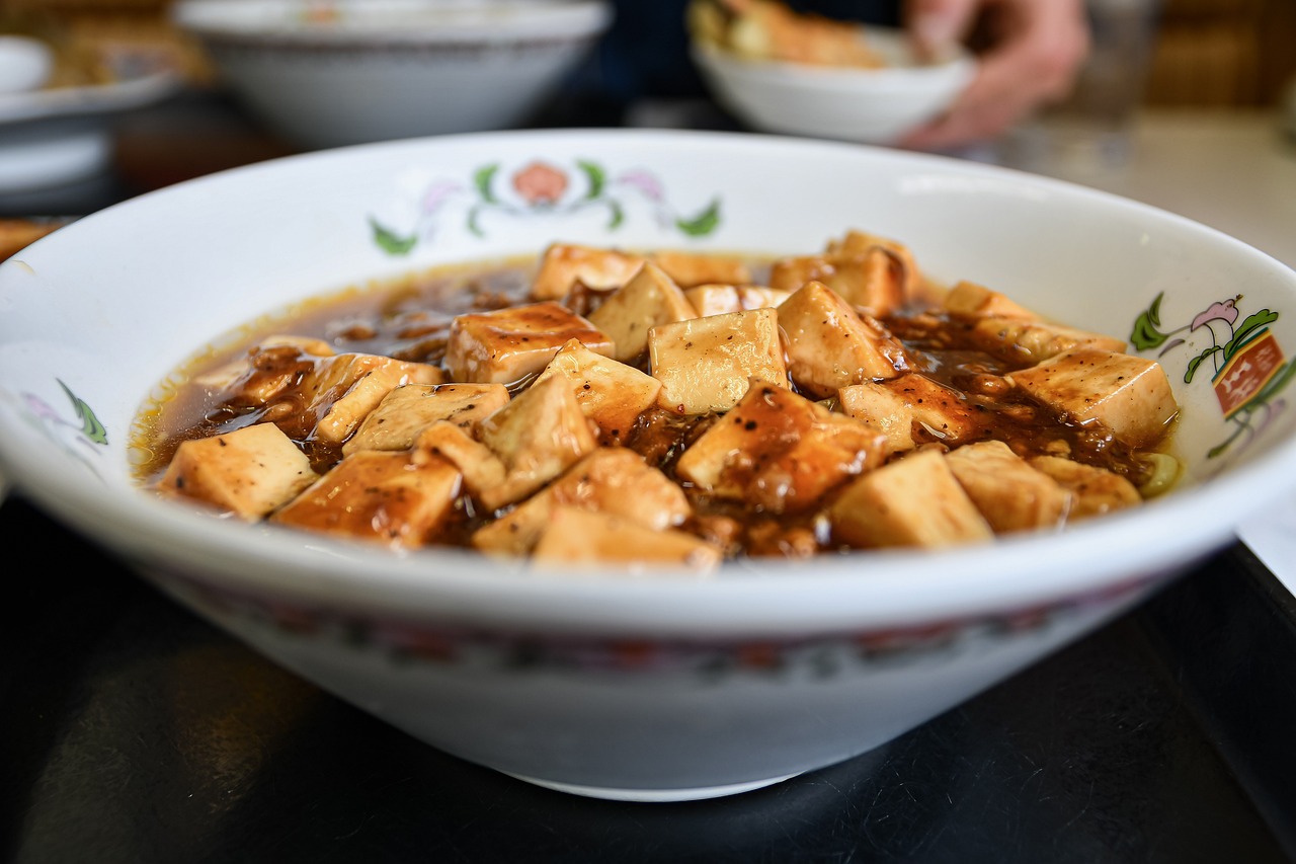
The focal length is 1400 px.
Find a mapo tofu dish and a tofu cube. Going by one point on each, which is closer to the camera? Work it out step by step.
Mapo tofu dish: at (669, 409), depth ≈ 25.9 cm
Tofu cube: at (591, 492), depth ≈ 21.4 cm
Comparison: 21.4 < 25.9
Answer: tofu cube
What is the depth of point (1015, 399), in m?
0.270
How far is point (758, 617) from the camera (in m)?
0.157
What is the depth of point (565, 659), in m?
0.163
